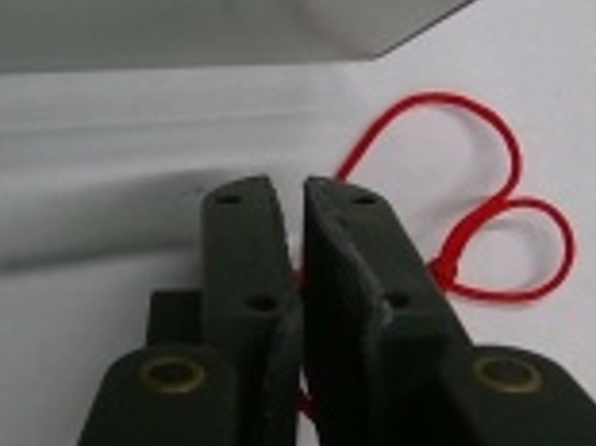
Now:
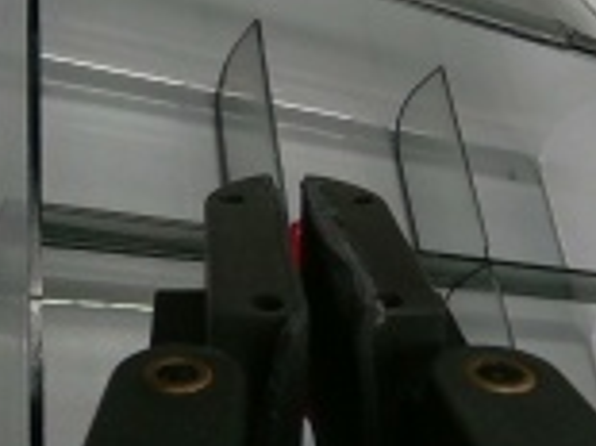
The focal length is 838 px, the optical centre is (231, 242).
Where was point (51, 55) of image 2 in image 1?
out of view
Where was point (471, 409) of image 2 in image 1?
on the gripper
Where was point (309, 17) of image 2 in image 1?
out of view
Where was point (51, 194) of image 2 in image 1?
out of view
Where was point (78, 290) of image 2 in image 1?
out of view
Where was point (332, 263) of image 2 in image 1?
on the gripper
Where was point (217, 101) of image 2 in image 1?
out of view
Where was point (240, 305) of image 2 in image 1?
on the gripper
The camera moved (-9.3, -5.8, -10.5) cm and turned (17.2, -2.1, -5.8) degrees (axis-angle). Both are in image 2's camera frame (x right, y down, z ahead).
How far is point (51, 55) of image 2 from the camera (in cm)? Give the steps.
In image 1: out of view, so can't triangulate
Depth ≈ 20.2 cm
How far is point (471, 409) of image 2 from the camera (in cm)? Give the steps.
In image 1: it moves with the camera, so can't triangulate
Depth ≈ 7.0 cm
